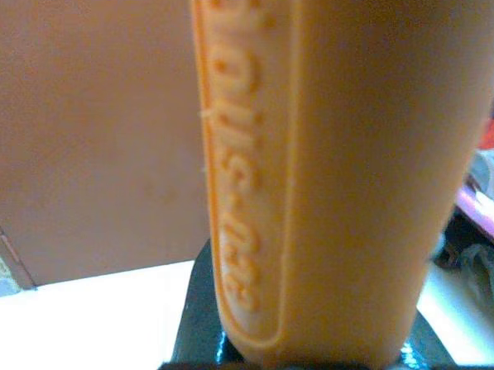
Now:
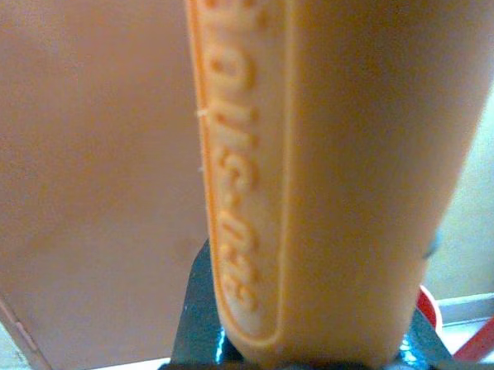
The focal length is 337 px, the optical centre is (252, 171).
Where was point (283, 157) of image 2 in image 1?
moved
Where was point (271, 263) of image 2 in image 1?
moved
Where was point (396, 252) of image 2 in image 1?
moved
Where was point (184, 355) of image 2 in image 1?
on the gripper
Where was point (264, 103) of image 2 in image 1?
moved
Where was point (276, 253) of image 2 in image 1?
moved
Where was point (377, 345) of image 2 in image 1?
on the gripper
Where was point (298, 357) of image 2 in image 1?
on the gripper
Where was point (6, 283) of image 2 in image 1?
out of view
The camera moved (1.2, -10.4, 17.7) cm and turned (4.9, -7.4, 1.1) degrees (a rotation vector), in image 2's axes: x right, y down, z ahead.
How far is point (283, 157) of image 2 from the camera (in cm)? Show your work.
In image 1: it moved, so can't triangulate
Estimated depth ~ 5.1 cm
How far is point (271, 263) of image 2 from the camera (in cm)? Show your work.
In image 1: it moved, so can't triangulate
Estimated depth ~ 5.9 cm
